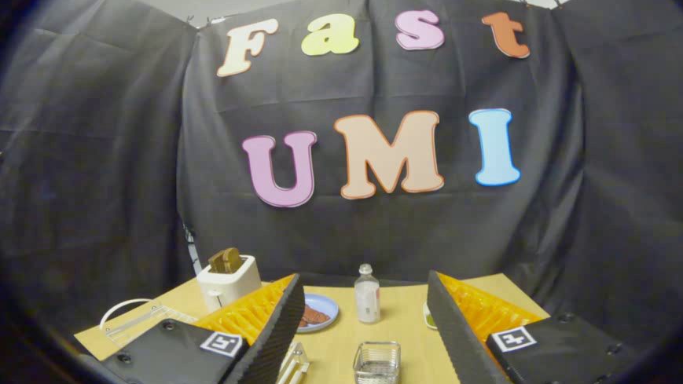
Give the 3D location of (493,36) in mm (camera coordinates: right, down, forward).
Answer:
(636, -768, 767)

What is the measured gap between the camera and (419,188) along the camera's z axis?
0.85m

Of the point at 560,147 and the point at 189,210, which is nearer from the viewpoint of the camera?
the point at 560,147

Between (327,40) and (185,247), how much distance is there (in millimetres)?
1301

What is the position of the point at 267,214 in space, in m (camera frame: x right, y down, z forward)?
(-0.287, 0.103, 0.969)

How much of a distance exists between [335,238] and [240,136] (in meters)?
0.60

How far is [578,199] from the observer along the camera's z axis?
69.3 cm

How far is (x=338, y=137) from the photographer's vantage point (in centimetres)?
89.8

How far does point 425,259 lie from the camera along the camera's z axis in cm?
85.3

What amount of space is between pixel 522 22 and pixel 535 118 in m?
0.61

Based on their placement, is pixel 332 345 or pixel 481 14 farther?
pixel 481 14

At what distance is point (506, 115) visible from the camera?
30.42 inches

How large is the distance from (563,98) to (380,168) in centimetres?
85.4

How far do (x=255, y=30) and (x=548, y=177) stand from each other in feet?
4.91

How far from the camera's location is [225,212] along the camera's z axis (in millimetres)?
1010

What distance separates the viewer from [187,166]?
1048 mm

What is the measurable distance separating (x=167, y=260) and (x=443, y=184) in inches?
50.13

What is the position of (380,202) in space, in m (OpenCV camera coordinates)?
(0.134, 0.041, 0.879)

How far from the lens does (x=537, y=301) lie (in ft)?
2.49

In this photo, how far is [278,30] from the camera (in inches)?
37.07

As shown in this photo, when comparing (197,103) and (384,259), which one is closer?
(384,259)
